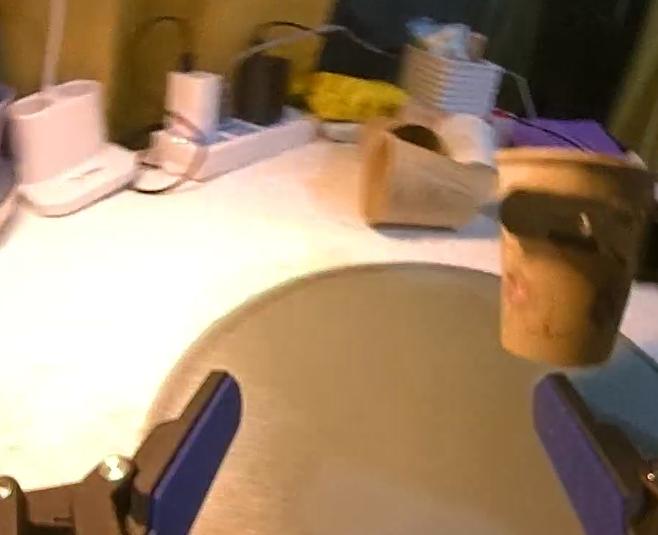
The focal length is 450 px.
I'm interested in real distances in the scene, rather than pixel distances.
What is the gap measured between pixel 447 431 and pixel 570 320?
7.8 centimetres

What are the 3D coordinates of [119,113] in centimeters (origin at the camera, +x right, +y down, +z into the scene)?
(-20.4, -14.5, 37.4)

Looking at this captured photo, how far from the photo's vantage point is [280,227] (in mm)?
328

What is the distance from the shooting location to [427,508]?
0.514ft

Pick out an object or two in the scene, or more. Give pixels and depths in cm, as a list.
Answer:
- round mat [358, 448]: 17.9 cm

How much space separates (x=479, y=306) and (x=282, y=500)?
0.588ft

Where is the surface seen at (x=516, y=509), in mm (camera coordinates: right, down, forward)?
(77, 104, 156)

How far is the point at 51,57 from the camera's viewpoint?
0.282 meters

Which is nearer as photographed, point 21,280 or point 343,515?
point 343,515

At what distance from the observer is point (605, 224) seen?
0.117 meters

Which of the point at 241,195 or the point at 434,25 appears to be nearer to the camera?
the point at 241,195

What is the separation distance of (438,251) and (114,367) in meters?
0.239

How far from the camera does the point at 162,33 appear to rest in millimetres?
350

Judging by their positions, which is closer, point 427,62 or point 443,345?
point 443,345

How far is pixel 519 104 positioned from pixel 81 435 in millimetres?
1256

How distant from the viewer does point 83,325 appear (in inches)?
8.40

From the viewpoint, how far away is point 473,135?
395mm

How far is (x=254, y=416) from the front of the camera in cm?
18.6
